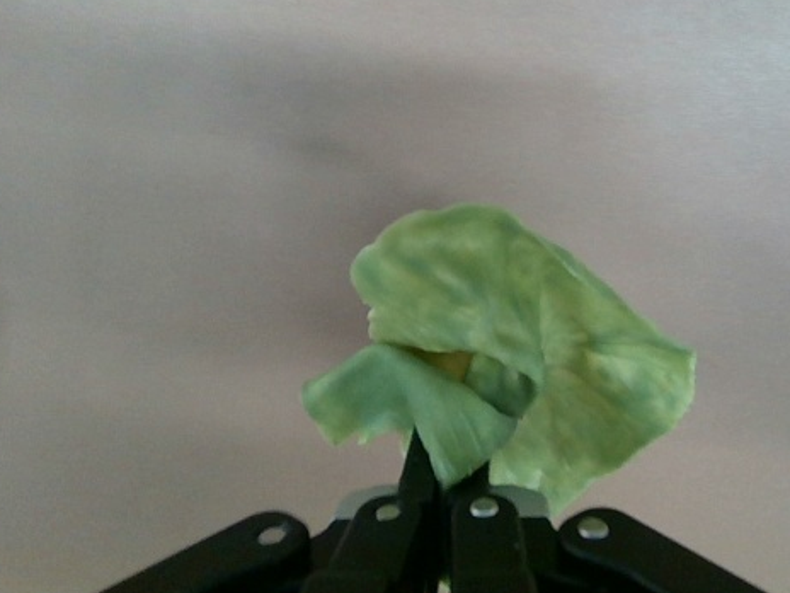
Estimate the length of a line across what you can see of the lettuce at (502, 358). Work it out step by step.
Real span ≈ 7.3 cm
Endpoints: (372, 307), (671, 426)
Apparent span = sqrt((671 - 372)^2 + (426 - 307)^2) = 322 px
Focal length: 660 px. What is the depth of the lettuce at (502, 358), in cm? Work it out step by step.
Distance from the camera = focal length * real span / apparent span = 660 * 7.3 / 322 = 15.0 cm
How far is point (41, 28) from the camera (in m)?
0.268
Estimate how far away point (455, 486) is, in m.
0.130
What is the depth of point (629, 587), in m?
0.096
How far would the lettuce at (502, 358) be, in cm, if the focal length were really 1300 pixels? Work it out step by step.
Distance from the camera = focal length * real span / apparent span = 1300 * 7.3 / 322 = 29.5 cm
